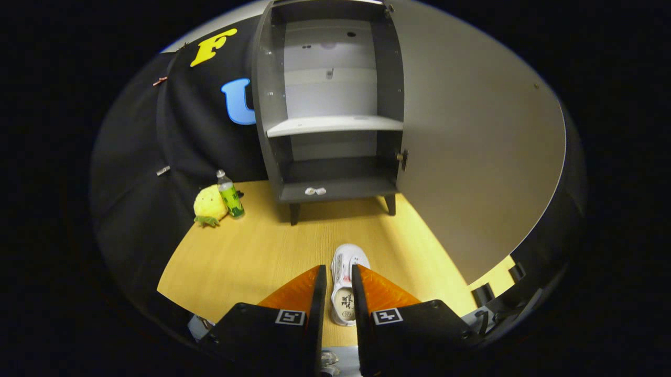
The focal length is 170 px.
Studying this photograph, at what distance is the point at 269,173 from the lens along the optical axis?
39.7 centimetres

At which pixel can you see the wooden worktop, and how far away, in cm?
(251, 251), 44.6 cm

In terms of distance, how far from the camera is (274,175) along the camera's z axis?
42.5 centimetres

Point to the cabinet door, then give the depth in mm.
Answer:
[472,136], 177 mm

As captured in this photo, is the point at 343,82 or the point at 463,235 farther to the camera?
the point at 343,82

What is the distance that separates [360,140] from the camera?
0.685 meters

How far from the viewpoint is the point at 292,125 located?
387mm

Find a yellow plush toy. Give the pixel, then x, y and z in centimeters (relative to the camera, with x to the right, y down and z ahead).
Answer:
[208, 207], at (-48.9, 5.0, 50.7)

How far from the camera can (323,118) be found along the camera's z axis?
51.3cm

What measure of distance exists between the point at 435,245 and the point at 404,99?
1.537 feet

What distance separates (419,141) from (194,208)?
2.551 feet

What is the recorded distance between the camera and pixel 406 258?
41.4 cm

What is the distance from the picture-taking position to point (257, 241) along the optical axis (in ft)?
1.595

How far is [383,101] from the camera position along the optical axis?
1.602 ft

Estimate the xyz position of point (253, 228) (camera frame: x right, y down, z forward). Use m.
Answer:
(-0.300, 0.132, 0.535)

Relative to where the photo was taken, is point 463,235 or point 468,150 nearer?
point 468,150

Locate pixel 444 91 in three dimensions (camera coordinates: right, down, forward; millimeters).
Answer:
(175, -199, 193)

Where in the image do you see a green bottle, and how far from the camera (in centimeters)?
(230,196), 51.5 centimeters

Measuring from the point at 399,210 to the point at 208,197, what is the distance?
0.727m

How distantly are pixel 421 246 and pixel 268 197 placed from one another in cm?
63.0

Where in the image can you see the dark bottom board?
(341,189)

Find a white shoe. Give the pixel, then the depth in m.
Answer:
(347,266), 0.342 m
